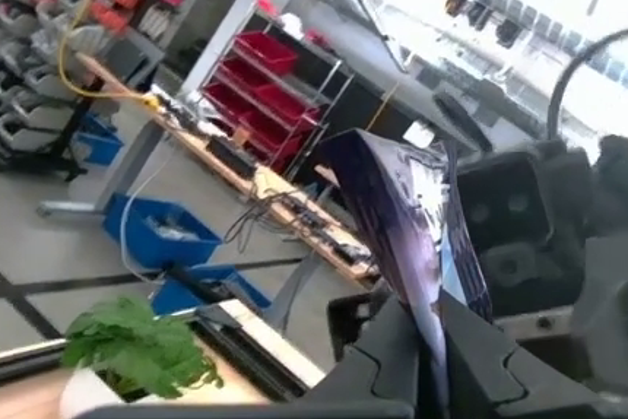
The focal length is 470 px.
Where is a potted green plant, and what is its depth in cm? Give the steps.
Pixel: (136, 359)
Endpoints: (63, 363), (195, 338)
Size in pixels = sqrt((195 - 63)^2 + (363 - 338)^2) = 134 px
True size: about 11.9 cm
Distance from the camera = focal length * true size / size in pixels = 470 * 11.9 / 134 = 41.7 cm
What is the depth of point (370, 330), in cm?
8.2
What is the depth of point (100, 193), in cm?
297.4
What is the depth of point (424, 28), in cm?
483.4
